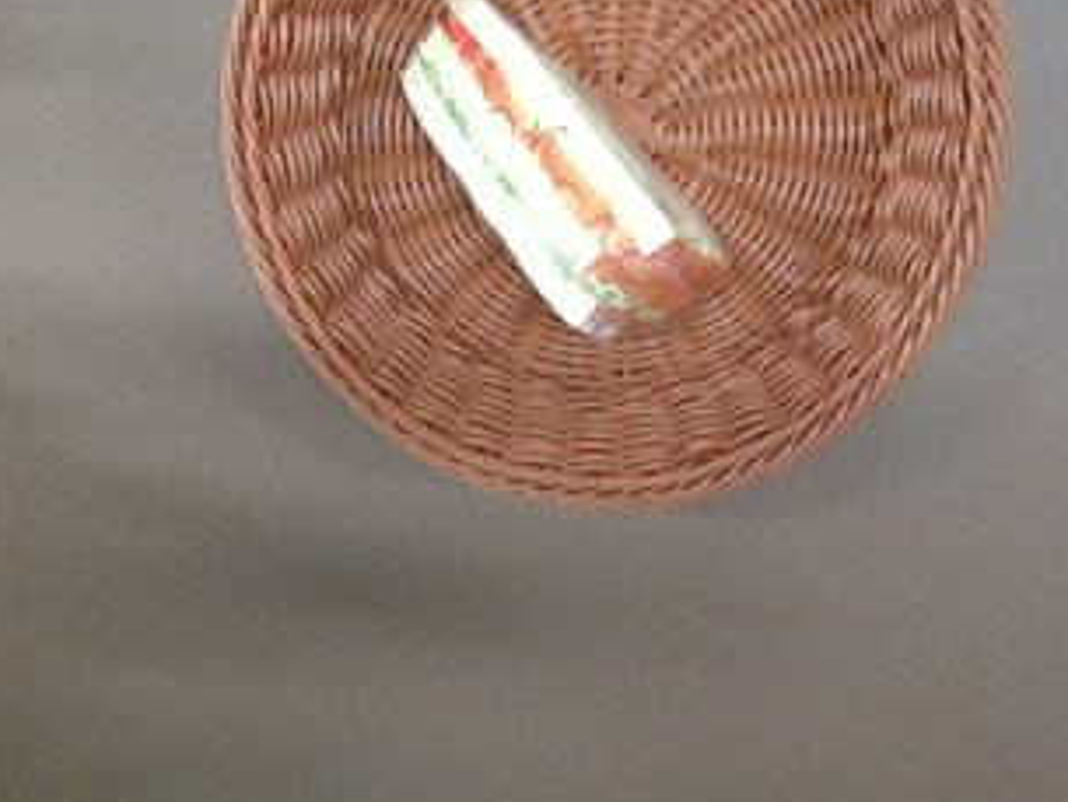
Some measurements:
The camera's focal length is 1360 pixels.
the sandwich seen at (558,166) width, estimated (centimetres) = 6
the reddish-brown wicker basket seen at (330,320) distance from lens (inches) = 21
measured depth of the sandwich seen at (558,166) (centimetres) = 47
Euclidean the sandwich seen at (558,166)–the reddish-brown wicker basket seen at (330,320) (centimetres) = 13
